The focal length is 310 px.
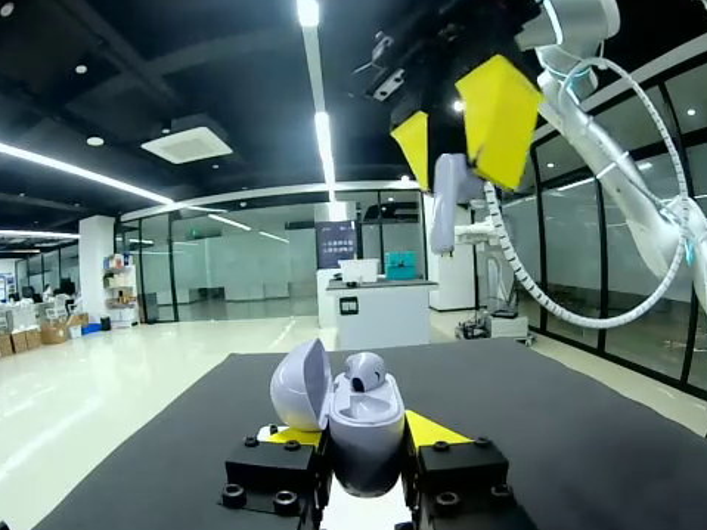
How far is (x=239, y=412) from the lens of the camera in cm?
39.9

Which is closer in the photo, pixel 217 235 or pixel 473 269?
pixel 473 269

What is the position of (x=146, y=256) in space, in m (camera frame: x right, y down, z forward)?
(-3.829, -0.264, 4.847)

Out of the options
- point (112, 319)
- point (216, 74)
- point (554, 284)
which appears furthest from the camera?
point (112, 319)

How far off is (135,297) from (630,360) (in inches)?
269.28

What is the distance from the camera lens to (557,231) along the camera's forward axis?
9.527 feet

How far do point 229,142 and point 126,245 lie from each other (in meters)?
3.481

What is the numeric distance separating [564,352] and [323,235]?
3.324 metres

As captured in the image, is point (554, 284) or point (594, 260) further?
point (554, 284)

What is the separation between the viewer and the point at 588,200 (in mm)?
2380

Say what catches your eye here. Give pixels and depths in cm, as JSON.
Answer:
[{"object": "lavender earbud case", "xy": [368, 437], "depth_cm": 8.4}]

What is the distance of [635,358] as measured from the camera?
5.563 ft

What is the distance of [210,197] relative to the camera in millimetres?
4845

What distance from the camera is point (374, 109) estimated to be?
3.035 m

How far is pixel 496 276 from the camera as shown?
3193 millimetres

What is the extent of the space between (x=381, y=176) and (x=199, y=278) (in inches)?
134.49

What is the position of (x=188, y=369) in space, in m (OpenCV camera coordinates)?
(-1.531, 0.909, 2.439)

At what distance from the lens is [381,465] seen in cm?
8.6
